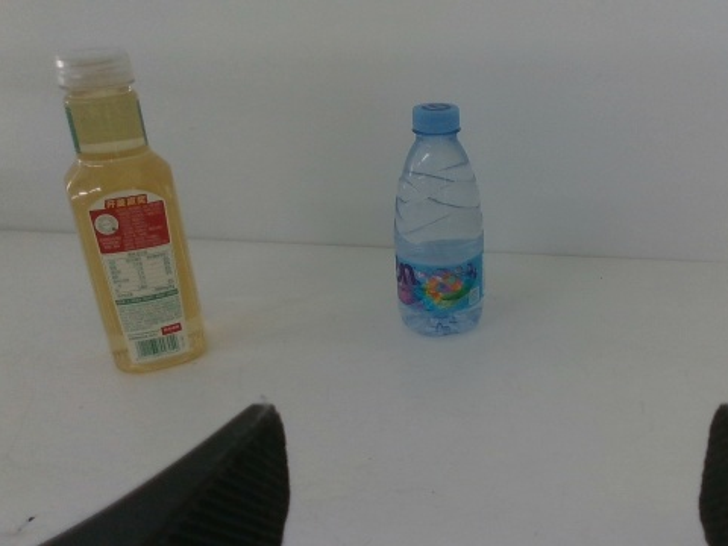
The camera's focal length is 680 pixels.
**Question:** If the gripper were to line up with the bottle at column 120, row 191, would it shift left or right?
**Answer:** My answer: left.

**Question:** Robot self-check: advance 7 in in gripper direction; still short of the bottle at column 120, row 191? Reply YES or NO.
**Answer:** YES

